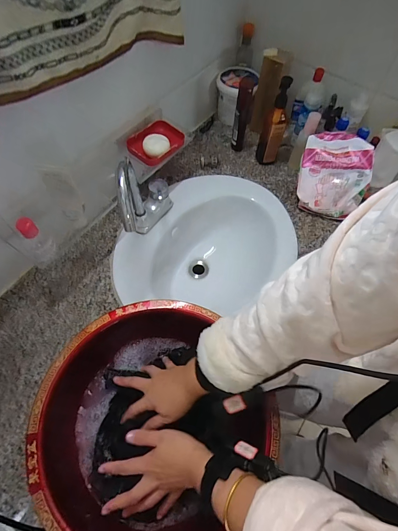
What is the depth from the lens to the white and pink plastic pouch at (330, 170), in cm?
77.3
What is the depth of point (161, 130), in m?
0.719
